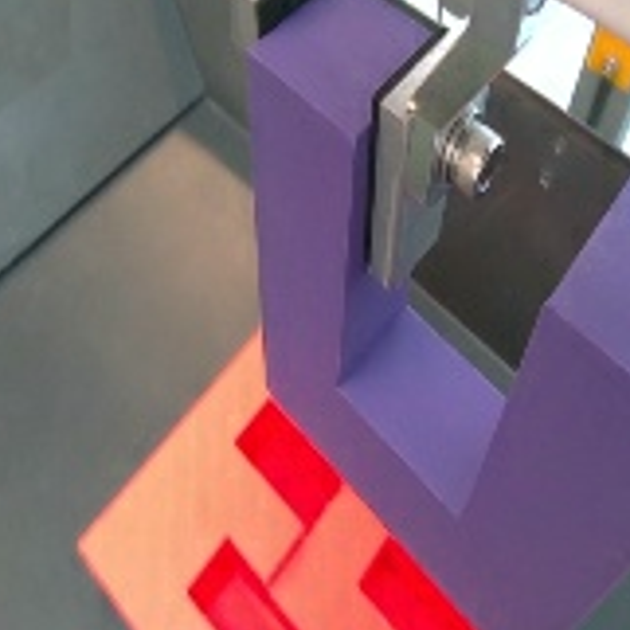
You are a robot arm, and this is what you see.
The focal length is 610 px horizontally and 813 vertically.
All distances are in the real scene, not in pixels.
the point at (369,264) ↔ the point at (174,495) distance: 26.0 centimetres
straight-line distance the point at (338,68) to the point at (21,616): 37.6 centimetres
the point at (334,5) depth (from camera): 13.8 centimetres
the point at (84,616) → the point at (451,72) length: 37.4 centimetres
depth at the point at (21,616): 39.0 centimetres
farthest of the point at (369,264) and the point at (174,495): the point at (174,495)
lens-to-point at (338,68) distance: 12.8 centimetres
